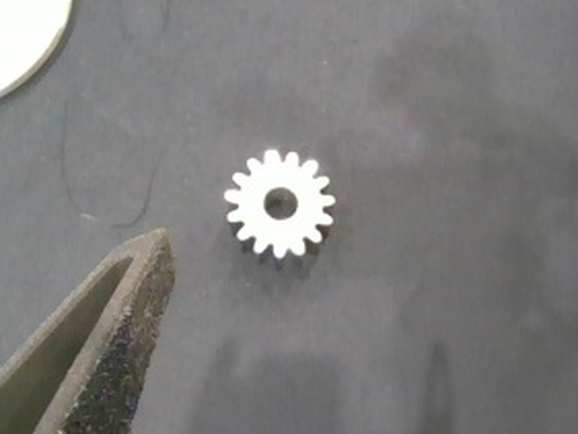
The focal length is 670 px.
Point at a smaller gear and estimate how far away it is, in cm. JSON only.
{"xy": [280, 200], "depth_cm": 32.7}
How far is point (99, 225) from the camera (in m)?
0.324
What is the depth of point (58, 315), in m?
0.098
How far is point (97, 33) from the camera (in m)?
0.333
